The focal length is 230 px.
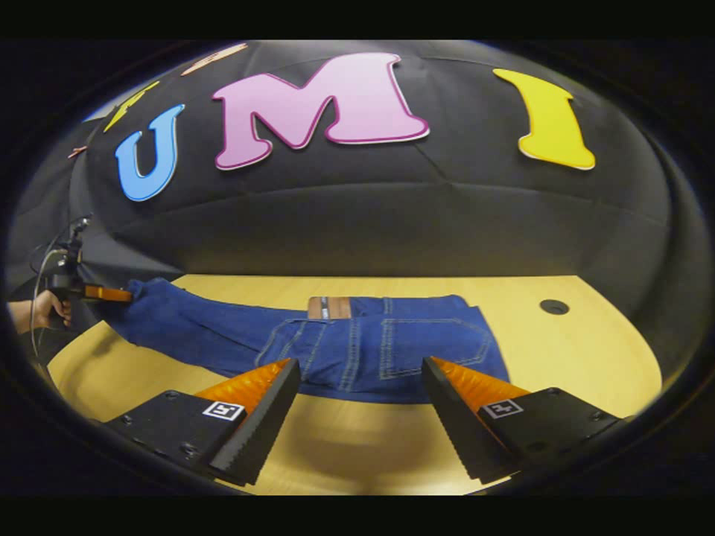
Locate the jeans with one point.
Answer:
[357, 346]

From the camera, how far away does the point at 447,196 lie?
321mm

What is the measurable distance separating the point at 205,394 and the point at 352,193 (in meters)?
0.352

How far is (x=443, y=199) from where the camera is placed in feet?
1.068

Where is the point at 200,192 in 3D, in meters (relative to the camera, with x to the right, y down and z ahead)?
(-0.343, -0.200, 0.370)

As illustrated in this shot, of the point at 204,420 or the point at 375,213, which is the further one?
the point at 375,213

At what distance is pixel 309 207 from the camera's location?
1.238 ft

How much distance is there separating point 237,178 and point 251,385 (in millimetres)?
405

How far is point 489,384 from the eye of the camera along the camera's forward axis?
8.6cm

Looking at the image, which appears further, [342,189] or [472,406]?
[342,189]

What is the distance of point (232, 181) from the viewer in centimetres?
35.0

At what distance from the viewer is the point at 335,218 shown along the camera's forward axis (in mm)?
384

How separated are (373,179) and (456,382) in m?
0.322

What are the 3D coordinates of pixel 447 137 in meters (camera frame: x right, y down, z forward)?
(0.130, -0.223, 0.251)

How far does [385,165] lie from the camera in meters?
0.306

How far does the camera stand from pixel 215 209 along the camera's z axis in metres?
0.401

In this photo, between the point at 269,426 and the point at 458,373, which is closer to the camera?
the point at 269,426

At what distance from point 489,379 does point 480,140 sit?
0.346 metres
